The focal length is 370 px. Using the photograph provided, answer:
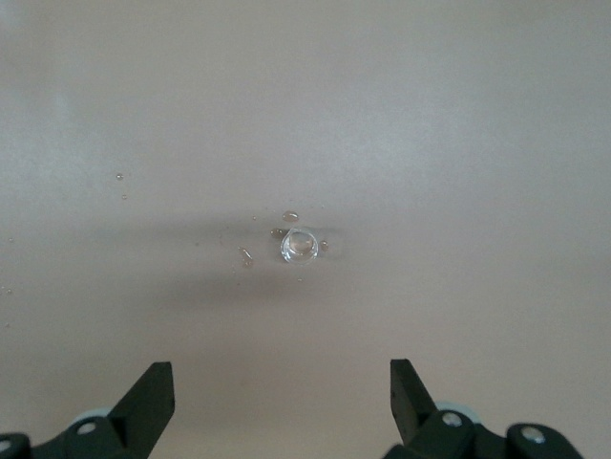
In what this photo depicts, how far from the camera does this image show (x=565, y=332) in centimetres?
58.0

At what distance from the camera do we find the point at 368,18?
520mm

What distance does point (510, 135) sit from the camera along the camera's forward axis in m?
0.538

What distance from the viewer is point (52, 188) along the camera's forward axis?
56.3 cm

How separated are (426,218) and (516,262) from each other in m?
0.158

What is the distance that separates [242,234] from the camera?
1.860ft

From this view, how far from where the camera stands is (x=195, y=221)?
1.855ft

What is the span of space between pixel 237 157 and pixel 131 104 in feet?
0.572

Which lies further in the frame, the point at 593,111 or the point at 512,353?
the point at 512,353

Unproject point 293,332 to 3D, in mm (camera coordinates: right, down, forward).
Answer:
(-23, 161, 587)

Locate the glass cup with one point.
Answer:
(298, 246)

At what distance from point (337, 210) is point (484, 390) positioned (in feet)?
1.246

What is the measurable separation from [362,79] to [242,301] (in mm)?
378

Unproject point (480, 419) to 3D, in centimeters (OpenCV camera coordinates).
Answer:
(28.5, 31.0, 60.4)

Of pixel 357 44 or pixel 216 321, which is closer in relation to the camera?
pixel 357 44

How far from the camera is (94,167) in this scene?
55.7cm

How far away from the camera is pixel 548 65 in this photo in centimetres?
52.3
